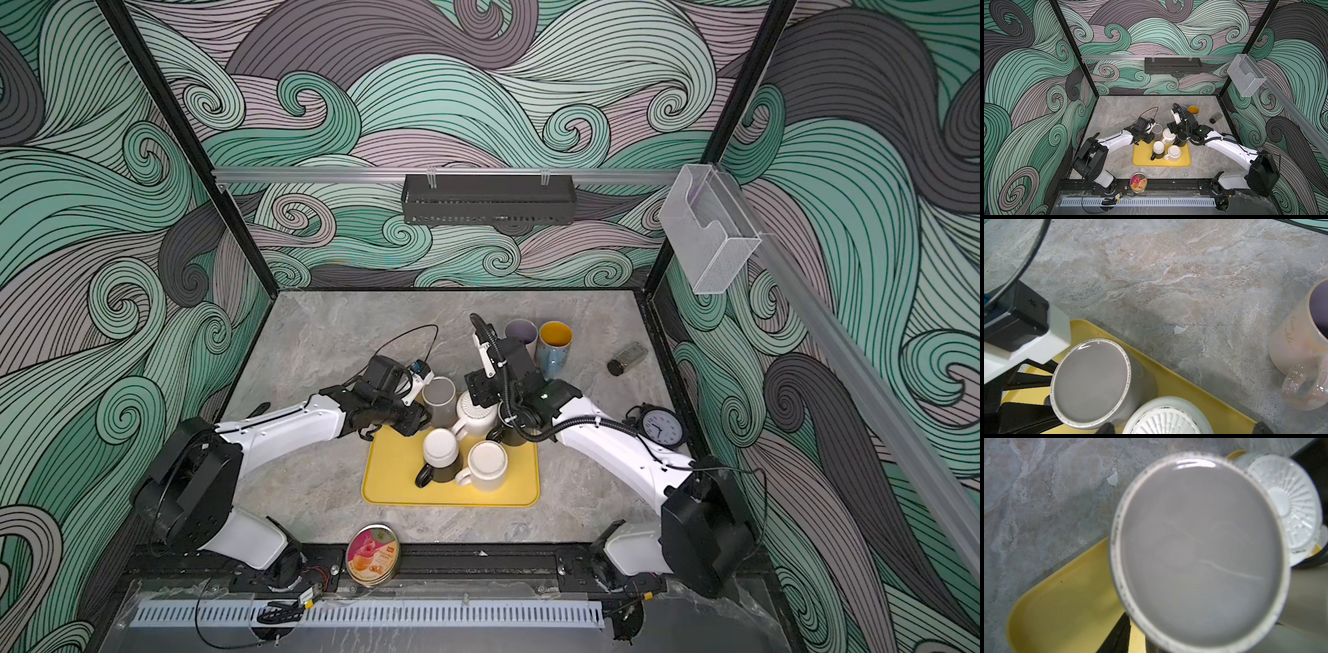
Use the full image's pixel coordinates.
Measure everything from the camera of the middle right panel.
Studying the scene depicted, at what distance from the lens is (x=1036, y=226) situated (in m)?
0.485

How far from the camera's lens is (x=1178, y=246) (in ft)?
1.266

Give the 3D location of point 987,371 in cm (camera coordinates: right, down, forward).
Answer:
(-10.8, 2.8, 13.9)

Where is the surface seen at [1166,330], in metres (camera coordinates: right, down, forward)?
(0.021, 0.006, 0.314)

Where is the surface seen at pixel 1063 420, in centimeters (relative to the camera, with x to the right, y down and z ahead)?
(-7.6, 7.5, 17.0)

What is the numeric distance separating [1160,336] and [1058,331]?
187mm

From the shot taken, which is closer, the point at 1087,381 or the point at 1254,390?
the point at 1087,381

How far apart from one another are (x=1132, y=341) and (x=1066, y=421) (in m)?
0.162

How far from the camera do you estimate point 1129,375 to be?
17.4cm

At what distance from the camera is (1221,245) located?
0.368 metres

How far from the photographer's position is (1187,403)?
184mm

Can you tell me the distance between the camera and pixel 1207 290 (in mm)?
331

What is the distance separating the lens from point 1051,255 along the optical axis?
1.430ft

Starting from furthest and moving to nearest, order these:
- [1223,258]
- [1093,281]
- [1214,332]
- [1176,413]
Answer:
[1093,281] > [1223,258] > [1214,332] > [1176,413]

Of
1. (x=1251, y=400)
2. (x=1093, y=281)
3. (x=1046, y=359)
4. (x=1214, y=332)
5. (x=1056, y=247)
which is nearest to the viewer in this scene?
(x=1046, y=359)

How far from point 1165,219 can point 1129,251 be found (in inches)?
4.44

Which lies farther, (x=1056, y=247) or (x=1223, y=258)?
(x=1056, y=247)

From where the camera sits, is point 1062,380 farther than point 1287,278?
No

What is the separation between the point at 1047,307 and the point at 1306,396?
0.781ft

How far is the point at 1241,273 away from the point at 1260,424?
30.5 centimetres

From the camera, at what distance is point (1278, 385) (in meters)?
0.246

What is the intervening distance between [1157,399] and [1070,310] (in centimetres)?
25.6

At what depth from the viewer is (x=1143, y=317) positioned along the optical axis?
33.2 centimetres
